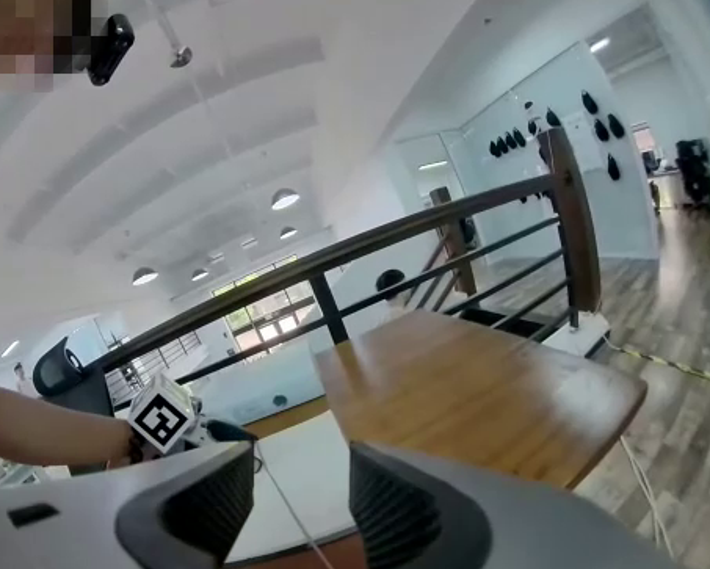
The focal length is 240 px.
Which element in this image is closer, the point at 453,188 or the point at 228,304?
the point at 228,304

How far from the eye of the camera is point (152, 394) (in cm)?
19.6

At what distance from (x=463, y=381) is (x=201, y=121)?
4.170 metres

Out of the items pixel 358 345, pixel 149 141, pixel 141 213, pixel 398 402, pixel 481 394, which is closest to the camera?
pixel 481 394

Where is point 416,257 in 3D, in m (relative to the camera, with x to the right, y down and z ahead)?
(0.640, -0.283, 2.533)

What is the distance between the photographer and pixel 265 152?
4.143 m

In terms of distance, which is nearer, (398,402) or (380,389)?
(398,402)

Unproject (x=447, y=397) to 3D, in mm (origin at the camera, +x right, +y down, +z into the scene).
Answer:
(140, 157, 316)

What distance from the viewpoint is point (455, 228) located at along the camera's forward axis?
8.150ft

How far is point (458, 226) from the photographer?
97.51 inches

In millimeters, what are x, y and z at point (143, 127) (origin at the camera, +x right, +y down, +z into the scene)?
(-2532, -2201, 2065)

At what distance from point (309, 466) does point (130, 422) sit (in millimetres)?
239

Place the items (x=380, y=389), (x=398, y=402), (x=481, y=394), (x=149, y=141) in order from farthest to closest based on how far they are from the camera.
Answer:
(x=149, y=141) → (x=380, y=389) → (x=398, y=402) → (x=481, y=394)

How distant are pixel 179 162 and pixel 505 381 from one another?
4720 millimetres

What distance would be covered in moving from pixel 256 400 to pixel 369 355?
0.282m

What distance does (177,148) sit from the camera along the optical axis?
284.9cm

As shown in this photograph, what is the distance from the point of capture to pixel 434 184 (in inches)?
157.77

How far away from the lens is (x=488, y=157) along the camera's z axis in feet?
11.455

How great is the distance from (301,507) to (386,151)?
3.966 metres

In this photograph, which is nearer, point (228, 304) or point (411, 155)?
point (228, 304)

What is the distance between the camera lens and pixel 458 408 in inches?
11.27

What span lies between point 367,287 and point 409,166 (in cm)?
253.7

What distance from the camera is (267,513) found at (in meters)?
0.176
